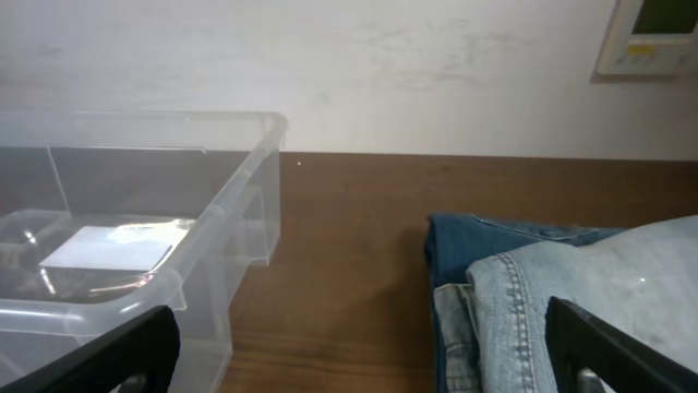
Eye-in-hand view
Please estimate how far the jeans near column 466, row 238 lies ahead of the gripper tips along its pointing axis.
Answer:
That'd be 197 mm.
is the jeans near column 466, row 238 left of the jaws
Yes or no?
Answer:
No.
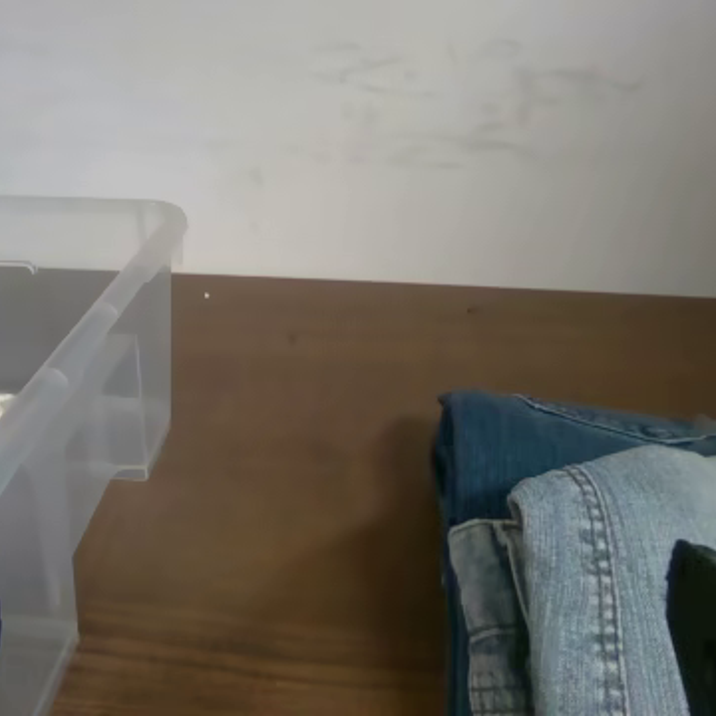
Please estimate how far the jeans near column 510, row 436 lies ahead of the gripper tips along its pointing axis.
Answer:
That'd be 199 mm.
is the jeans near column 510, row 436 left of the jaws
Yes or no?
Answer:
No.
